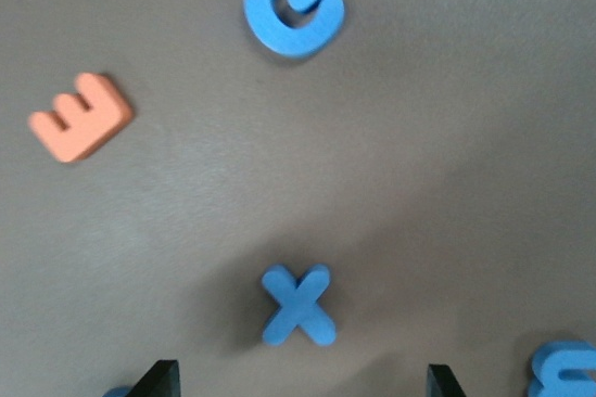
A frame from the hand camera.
What distance lies between the blue X-shaped letter and the tips of the gripper, in metres?
0.034
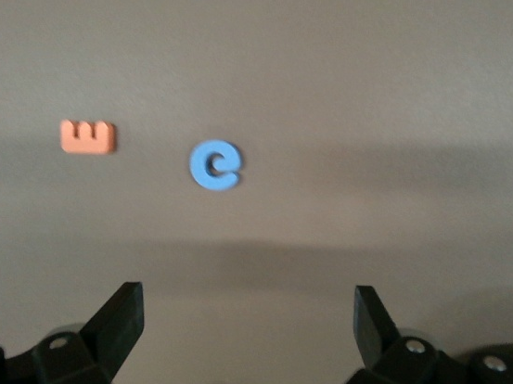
What distance lies between the blue letter and the tips of the gripper, in metres?
0.096
